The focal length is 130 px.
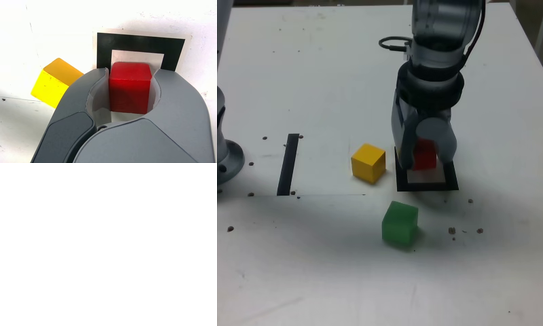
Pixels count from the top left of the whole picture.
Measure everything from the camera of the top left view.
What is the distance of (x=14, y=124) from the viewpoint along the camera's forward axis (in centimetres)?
24.6

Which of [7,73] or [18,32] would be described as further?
[7,73]

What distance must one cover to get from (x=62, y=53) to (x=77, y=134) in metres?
0.127

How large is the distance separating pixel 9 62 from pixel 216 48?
0.260 metres

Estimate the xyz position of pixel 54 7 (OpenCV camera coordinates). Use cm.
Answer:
(-5.7, -8.0, 14.2)

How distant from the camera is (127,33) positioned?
14.8 cm

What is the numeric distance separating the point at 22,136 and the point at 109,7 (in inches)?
11.03

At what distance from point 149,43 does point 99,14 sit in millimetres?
63

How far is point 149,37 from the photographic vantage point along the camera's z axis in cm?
14.7

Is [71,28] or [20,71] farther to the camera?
[20,71]

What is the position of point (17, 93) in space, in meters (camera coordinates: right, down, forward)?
(-0.142, 0.018, 0.207)

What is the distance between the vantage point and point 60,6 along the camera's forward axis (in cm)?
14.1

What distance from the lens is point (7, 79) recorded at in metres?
0.196

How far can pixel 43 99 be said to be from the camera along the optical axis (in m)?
0.153

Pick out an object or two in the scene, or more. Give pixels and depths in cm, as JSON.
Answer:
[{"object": "yellow cube", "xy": [54, 82], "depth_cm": 14.0}, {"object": "red cube", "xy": [130, 86], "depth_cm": 11.9}]

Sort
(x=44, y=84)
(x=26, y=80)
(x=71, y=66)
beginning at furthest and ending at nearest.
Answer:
1. (x=26, y=80)
2. (x=71, y=66)
3. (x=44, y=84)

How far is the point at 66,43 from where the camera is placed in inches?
6.30

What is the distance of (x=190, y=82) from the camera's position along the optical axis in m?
0.168
